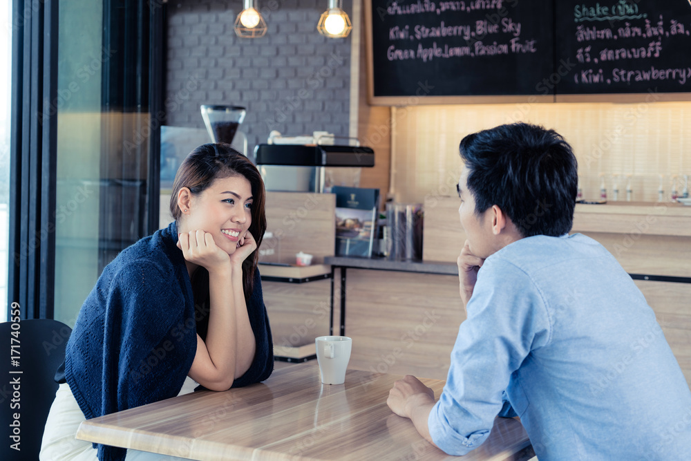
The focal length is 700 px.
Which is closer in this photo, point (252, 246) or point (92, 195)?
point (252, 246)

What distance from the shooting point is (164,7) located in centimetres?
542

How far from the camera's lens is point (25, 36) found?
289 centimetres

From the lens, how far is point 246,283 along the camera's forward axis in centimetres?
171

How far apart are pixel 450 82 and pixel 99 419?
11.4ft

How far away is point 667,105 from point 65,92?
3.22 m

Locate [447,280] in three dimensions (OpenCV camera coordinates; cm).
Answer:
(47, 23, 321)

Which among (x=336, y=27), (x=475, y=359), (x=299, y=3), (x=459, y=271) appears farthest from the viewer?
(x=299, y=3)

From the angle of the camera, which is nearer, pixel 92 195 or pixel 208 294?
pixel 208 294

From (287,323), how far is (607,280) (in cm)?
246

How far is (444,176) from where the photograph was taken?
4.59 metres

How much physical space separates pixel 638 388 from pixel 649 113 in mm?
3379

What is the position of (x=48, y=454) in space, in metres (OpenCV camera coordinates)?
(-0.61, 0.46, 1.45)

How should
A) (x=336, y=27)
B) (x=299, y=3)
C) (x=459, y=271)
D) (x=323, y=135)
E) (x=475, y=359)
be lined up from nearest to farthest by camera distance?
1. (x=475, y=359)
2. (x=459, y=271)
3. (x=336, y=27)
4. (x=323, y=135)
5. (x=299, y=3)

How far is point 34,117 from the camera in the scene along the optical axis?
9.52ft

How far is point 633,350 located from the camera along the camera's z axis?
112 centimetres

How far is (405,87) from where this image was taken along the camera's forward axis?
4406 mm

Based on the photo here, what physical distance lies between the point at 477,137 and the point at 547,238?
213mm

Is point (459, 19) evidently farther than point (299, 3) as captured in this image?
No

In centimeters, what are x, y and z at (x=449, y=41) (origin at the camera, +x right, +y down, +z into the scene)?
(63, -114, 426)

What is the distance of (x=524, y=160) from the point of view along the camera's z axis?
46.1 inches

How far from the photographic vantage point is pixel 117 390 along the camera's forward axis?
4.71ft

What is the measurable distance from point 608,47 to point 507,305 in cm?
330
